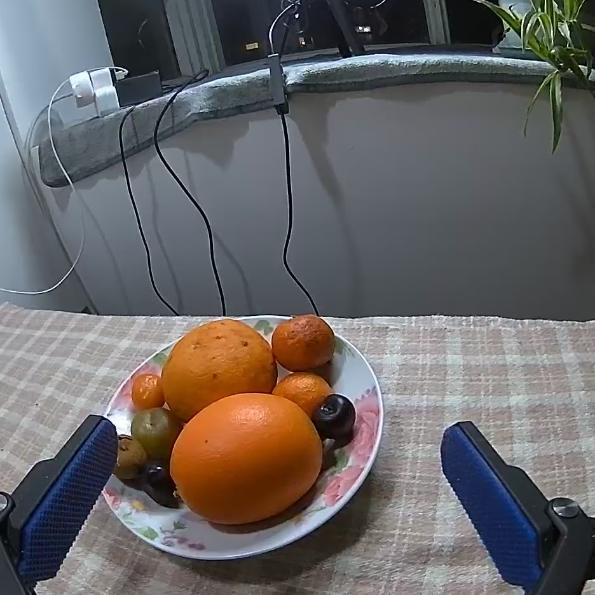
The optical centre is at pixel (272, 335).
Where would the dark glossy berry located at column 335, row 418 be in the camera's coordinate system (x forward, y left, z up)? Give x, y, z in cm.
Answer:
19.8, -3.1, -5.6
